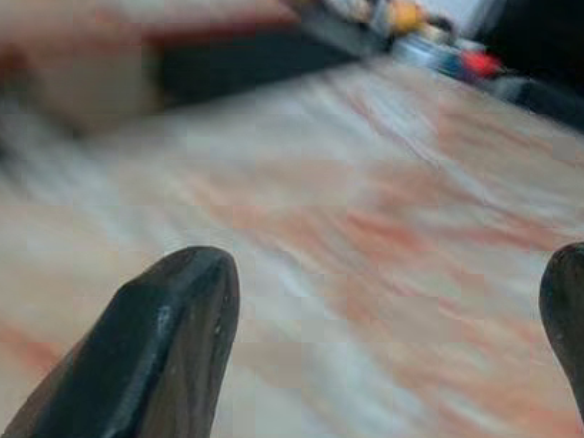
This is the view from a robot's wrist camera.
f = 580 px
distance camera the point at <36, 248>
I need it in meters. Format: JSON
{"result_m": 0.260}

From the viewpoint of this shot, is the point at <399, 72> under 1 m away? Format: JSON
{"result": true}

Would you say the point at <307, 413> or the point at <57, 216> is farther from the camera? Format: JSON
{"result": "point at <57, 216>"}

From this vantage point, how far off is the point at <63, 251>? I need it in meters. Format: JSON
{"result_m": 0.264}

Can you tell how far the point at <461, 360> is from the camera? I need it in meters. Format: JSON
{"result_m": 0.298}

How far away from the viewer does the point at <473, 214> sit? I need it in meters. Format: JSON
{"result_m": 0.458}

